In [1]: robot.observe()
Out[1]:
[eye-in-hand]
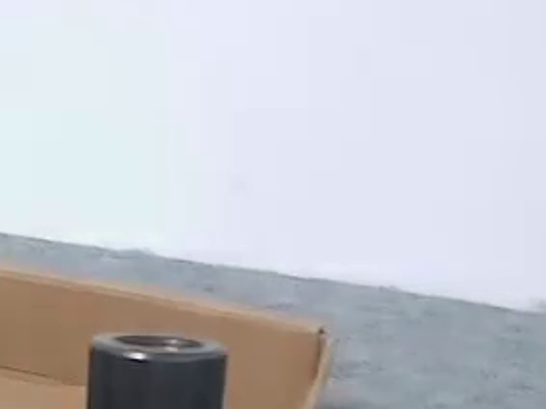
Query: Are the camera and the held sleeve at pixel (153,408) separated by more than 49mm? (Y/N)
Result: Y.
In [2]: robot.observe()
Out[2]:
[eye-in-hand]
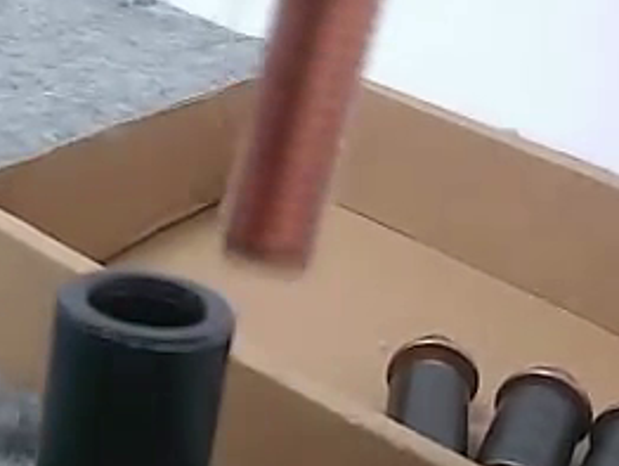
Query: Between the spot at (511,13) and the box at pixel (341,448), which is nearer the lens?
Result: The box at pixel (341,448).
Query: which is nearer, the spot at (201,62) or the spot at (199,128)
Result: The spot at (199,128).
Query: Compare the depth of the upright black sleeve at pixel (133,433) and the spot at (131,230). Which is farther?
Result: The spot at (131,230).
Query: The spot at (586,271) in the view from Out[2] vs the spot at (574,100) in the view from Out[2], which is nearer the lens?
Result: The spot at (586,271) in the view from Out[2].
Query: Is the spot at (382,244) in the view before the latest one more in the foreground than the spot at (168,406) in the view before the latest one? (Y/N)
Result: N.
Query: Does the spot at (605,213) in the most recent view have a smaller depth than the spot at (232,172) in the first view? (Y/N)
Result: Y.
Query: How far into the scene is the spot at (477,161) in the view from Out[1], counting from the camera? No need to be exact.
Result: 378mm.
